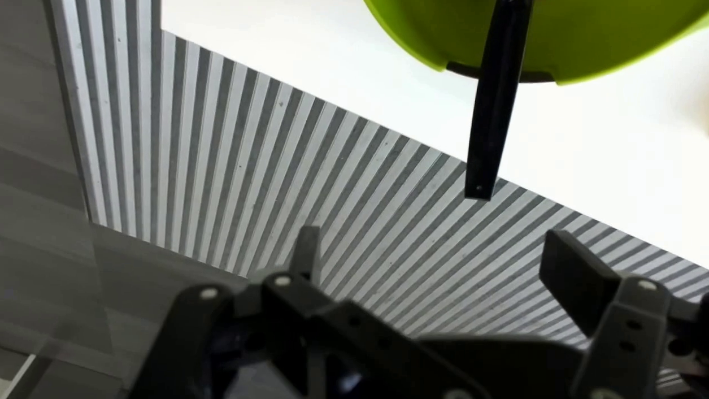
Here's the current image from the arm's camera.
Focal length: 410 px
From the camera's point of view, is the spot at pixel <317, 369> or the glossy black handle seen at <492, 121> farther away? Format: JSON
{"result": "glossy black handle seen at <492, 121>"}

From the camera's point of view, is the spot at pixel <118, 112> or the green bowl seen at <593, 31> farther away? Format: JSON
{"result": "spot at pixel <118, 112>"}

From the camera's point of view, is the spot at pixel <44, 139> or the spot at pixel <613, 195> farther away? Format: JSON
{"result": "spot at pixel <44, 139>"}

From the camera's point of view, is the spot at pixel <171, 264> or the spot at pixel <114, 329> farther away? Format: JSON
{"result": "spot at pixel <114, 329>"}

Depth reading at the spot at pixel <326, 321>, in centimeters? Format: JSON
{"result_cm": 9.0}

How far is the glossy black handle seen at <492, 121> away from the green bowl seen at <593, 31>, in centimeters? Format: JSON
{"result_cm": 7.9}

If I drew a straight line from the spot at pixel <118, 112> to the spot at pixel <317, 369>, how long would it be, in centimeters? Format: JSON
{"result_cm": 43.5}

